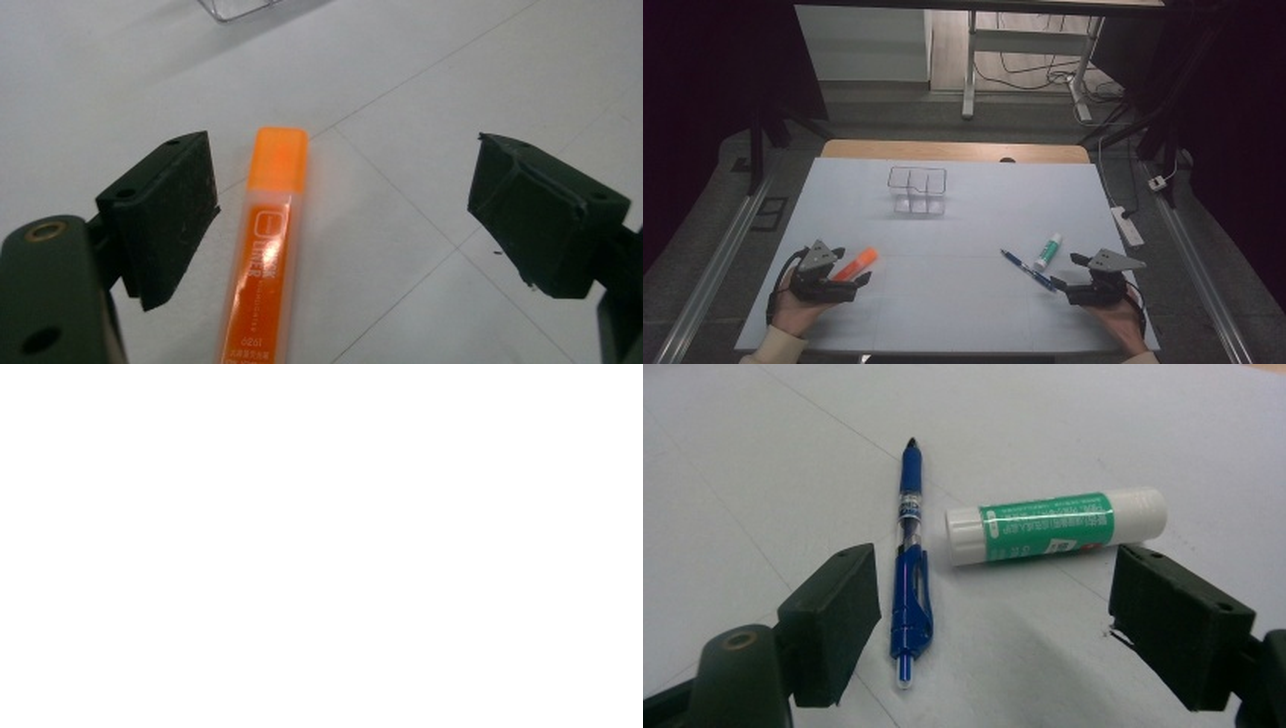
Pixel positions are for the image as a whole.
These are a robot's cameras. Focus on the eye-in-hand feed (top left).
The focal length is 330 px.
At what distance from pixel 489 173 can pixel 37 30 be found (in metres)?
0.293

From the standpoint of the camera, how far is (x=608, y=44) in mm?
230

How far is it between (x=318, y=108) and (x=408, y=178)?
0.067 metres

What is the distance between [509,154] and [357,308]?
88 millimetres

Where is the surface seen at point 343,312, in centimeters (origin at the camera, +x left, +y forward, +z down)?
(-0.9, 13.7, 5.5)

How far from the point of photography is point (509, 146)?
8.8 cm

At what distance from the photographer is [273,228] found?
0.448 feet

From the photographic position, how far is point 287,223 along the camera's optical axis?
13.8 centimetres

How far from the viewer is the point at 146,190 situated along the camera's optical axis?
0.233 ft

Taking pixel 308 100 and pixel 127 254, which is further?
pixel 308 100

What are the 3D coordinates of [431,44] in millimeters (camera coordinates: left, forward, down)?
(-75, 225, -95)

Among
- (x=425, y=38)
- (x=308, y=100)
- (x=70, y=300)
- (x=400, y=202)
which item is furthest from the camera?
(x=425, y=38)

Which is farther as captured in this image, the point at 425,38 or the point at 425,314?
the point at 425,38

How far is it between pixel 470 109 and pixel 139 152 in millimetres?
190

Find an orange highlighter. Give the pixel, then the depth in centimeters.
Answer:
[266,243], 13.3 centimeters

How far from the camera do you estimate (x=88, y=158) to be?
0.567 feet

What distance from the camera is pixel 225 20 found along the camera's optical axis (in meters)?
0.235

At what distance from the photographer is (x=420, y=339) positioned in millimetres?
133
